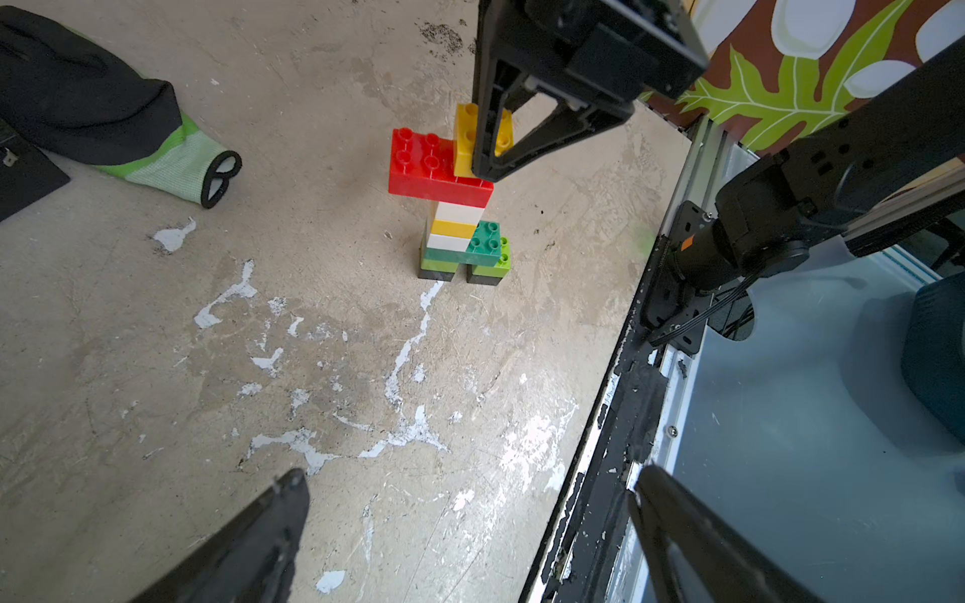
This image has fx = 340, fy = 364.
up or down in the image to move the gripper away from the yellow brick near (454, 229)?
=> Down
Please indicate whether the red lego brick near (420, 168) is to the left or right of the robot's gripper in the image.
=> Left
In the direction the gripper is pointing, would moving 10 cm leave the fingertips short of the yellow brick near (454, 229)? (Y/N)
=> Y
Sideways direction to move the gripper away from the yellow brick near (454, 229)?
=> Right
